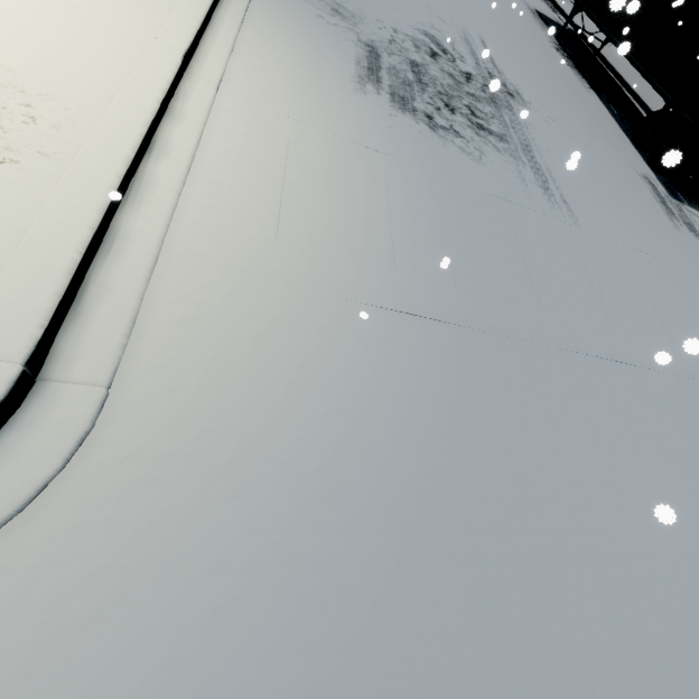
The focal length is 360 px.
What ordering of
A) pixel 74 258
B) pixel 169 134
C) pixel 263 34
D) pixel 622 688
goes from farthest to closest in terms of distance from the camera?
1. pixel 263 34
2. pixel 169 134
3. pixel 622 688
4. pixel 74 258

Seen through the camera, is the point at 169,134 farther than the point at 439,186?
No

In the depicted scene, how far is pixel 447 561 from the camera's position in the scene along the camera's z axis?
2.73m

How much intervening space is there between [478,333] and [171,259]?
3291mm

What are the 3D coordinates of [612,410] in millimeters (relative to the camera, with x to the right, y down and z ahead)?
(3210, 747, 4350)

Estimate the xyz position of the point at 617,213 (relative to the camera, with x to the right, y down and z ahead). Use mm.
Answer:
(5905, -2993, 7821)

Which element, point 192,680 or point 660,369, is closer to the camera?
point 192,680

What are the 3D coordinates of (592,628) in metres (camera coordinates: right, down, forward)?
(1.95, 2.25, 2.87)

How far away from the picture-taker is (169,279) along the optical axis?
3.07 metres

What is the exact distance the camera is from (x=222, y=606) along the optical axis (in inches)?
84.1

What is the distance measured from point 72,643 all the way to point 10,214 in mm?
2763

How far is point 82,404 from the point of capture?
7.61 feet

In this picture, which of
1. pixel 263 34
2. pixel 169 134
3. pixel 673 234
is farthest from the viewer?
pixel 673 234

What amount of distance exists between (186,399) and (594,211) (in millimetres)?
8516

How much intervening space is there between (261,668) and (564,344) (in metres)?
4.63

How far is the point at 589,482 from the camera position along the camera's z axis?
3.63m

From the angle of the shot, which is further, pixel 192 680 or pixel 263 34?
pixel 263 34

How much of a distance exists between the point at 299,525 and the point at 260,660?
72 centimetres

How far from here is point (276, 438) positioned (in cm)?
273

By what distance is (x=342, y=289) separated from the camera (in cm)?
375

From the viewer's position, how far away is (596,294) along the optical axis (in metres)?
5.65

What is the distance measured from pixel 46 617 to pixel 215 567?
82 centimetres

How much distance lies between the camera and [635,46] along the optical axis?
12.1 metres
